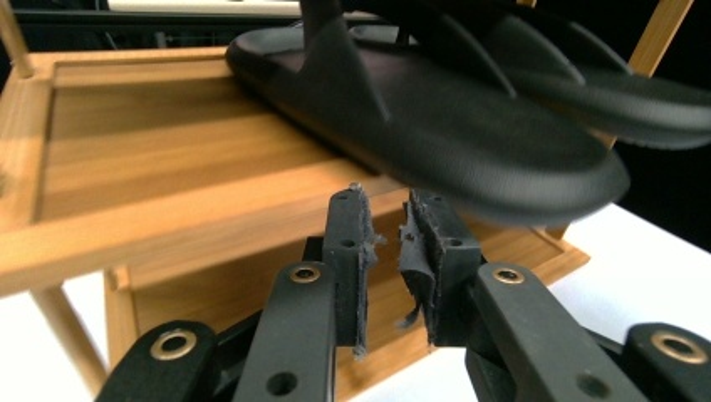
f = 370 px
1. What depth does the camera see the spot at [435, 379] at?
28.4 centimetres
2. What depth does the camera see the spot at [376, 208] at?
45.5 centimetres
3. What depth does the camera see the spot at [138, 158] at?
15.4 centimetres
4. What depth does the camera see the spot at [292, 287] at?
6.8 centimetres
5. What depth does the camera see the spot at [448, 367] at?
29.3 centimetres
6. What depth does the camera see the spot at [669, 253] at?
44.7 centimetres
